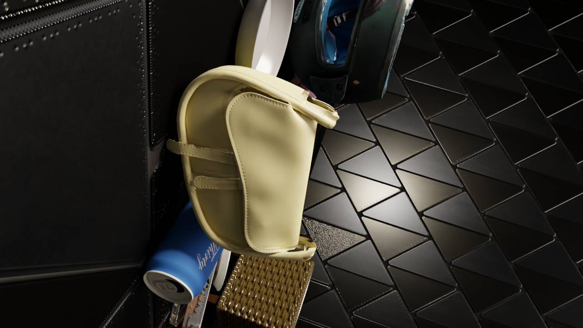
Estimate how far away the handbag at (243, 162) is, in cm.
51.2
